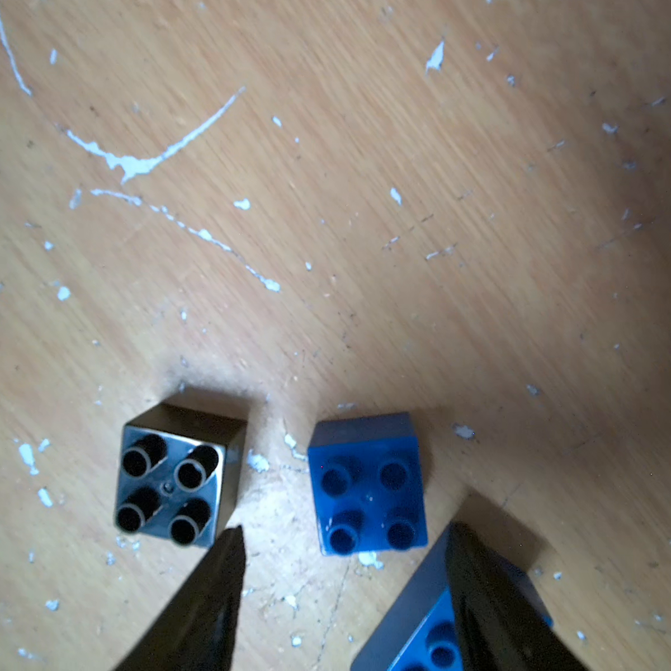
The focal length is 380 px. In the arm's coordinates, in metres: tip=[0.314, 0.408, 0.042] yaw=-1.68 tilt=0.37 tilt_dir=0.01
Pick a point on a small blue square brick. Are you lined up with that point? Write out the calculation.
Small blue square brick: pixel (360, 453)
Spot straight below the gripper: (339, 525)
Offset right in the image: about 0.006 m
Offset up in the image: about 0.019 m
Image right, in the arm's axes = (cos(yaw), sin(yaw)) = (cos(-1.68), sin(-1.68)) = (-0.109, -0.994)
Image up, in the arm's axes = (-sin(yaw), cos(yaw)) = (0.994, -0.109)
Move = offset right * image right + offset up * image up = 0.006 * (-0.109, -0.994) + 0.019 * (0.994, -0.109) = (0.018, -0.008) m
New position = tip + move = (0.314, 0.408) + (0.018, -0.008) = (0.332, 0.400) m
Distance to move = sqrt(0.018^2 + (-0.008)^2) = 0.01970 m
Lined up (within 0.02 m)? 0.01970 < 0.02, so yes
